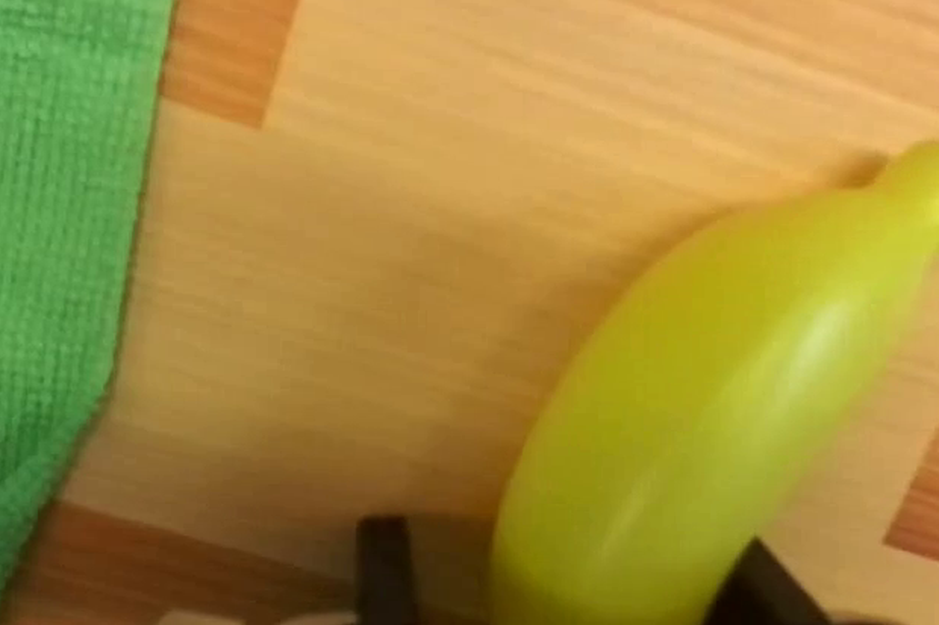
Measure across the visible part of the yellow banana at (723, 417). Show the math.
Physical size ≈ 3.2 cm
Opposite edges: (595, 328), (804, 473)
Size in the image = sqrt((804 - 595)^2 + (473 - 328)^2) = 254 px
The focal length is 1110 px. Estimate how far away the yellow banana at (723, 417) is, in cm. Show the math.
Distance = focal length * physical size / size in the image = 1110 * 3.2 / 254 = 14.0 cm
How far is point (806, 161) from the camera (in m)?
0.157
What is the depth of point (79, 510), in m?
0.169
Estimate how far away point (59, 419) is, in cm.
16.2
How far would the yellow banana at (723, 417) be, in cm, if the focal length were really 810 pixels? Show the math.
Distance = focal length * physical size / size in the image = 810 * 3.2 / 254 = 10.2 cm
